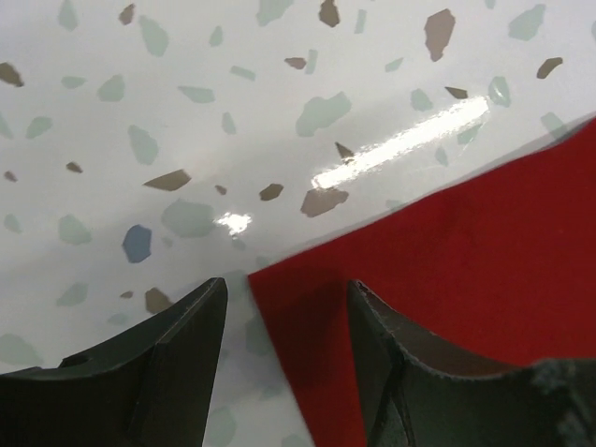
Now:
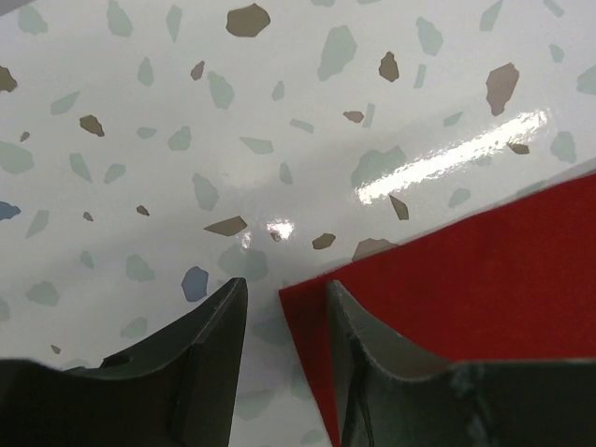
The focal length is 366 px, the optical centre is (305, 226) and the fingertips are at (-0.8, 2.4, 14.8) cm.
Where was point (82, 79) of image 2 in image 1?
out of view
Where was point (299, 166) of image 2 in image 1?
[243, 115]
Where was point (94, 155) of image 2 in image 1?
[14, 107]
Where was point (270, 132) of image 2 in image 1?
[210, 80]
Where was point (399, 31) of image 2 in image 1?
out of view
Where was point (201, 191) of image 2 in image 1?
[139, 144]
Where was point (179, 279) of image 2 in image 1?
[119, 240]
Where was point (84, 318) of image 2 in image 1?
[13, 288]
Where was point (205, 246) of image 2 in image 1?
[146, 203]
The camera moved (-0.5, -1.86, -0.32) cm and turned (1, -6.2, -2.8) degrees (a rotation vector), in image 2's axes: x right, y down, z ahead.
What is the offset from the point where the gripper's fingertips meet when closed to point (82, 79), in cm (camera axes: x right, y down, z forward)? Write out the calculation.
Same point in image 1: out of view, so can't triangulate
Estimated depth ~ 16.0 cm
Right of the camera ~ -9.9 cm
Down from the camera ~ -6.5 cm
Offset = (right, down, depth) - fingertips = (-9.9, -6.5, 16.0) - (-0.8, 2.4, 14.8) = (-9.1, -8.9, 1.2) cm
Between the fingers? no
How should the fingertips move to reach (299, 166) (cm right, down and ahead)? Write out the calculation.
Same point in image 1: (243, 115)
Lens distortion: small
Without the rotation = (243, 115) rotated by (-1, 6.2, 2.8) degrees = (289, 121)
Disparity in y = 121 - 166 = -45 px
Pixels from centre = 121 - 226 = -105 px
Depth = (focal length * move down - pixels from centre * move ahead) / disparity = (366 * (-1.86) - (-105) * (-0.32)) / (-45) = (-680.76 - 33.6) / (-45) = -714.36 / (-45) = 15.9 cm
Right of the camera = (x - centre x) * depth / focal length = (299 - 305) * 15.9 / 366 = -0.3 cm
Down from the camera = (y - centre y) * depth / focal length = (166 - 226) * 15.9 / 366 = -2.6 cm
Offset = (right, down, depth) - fingertips = (-0.3, -2.6, 15.9) - (-0.8, 2.4, 14.8) = (0.5, -5.0, 1.1) cm
Between the fingers? no
